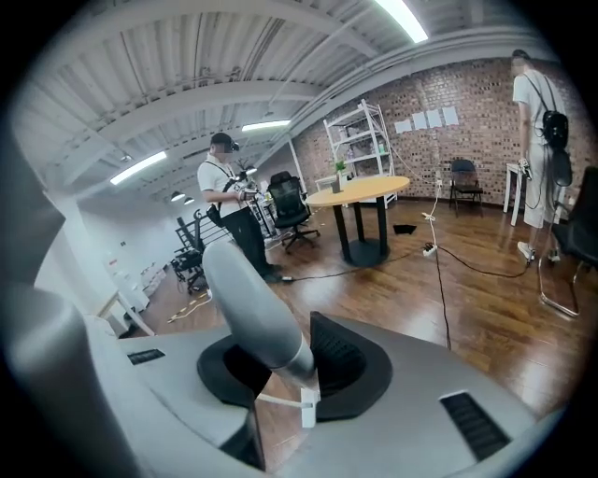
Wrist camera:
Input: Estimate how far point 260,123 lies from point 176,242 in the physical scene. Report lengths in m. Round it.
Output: 5.2 meters
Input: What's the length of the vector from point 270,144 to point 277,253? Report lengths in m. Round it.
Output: 5.8 meters
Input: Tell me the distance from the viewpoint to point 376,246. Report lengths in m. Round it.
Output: 1.7 meters
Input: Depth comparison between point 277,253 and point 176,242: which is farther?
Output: Point 176,242
